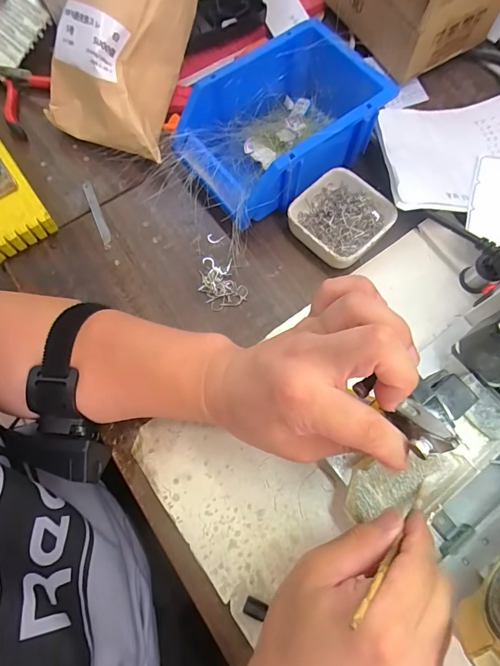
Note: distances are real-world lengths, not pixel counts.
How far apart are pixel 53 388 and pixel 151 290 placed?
13.6cm

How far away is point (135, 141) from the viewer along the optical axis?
385mm

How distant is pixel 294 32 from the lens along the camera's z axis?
37.9 centimetres

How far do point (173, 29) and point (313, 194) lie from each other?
206 mm

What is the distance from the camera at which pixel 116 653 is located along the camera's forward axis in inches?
11.65

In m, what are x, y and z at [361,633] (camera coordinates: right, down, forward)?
(0.053, 0.144, 0.190)

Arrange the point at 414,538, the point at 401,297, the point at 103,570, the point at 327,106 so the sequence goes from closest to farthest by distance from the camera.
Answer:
the point at 414,538
the point at 103,570
the point at 401,297
the point at 327,106

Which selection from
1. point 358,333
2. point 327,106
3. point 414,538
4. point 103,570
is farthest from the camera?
point 327,106

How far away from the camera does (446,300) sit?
36.9 centimetres

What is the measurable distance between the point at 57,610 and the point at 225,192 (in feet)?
1.147

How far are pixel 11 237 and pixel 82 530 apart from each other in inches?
10.68

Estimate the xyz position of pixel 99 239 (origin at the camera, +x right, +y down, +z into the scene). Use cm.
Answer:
(-15.1, -9.3, 39.7)

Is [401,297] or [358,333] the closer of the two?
[358,333]

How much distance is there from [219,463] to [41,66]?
48.8 centimetres

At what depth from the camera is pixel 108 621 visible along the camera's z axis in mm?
302

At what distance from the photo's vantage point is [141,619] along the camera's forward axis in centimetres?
33.8

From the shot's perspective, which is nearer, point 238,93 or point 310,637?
point 310,637

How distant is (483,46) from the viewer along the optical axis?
0.453 meters

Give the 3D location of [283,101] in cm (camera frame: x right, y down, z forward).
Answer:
(3.7, -25.5, 43.7)

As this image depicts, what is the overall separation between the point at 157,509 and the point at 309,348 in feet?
0.657

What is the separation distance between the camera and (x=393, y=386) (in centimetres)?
19.7

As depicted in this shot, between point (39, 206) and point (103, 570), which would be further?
point (39, 206)

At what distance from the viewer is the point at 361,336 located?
0.195 meters
